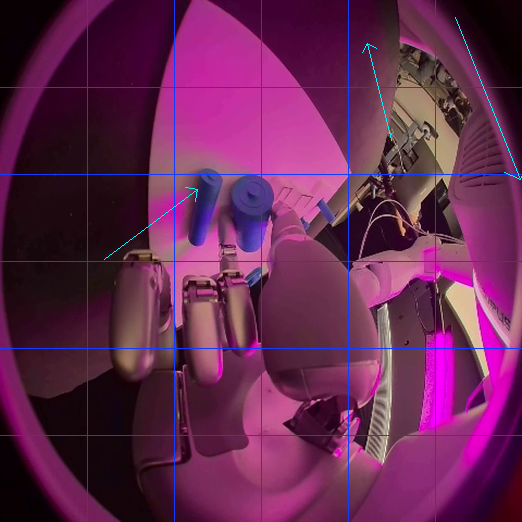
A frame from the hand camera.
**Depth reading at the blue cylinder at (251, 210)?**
About 107 mm.

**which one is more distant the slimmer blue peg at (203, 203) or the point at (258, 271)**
The point at (258, 271).

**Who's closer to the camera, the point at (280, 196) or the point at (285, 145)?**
The point at (285, 145).

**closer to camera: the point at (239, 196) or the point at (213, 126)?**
The point at (213, 126).

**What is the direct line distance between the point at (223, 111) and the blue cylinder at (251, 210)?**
About 58 mm.

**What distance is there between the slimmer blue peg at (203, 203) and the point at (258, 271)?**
About 306 mm.

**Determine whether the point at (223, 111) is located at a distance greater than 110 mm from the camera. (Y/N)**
N.

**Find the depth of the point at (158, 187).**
About 70 mm.

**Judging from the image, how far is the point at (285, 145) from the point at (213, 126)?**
About 67 mm.

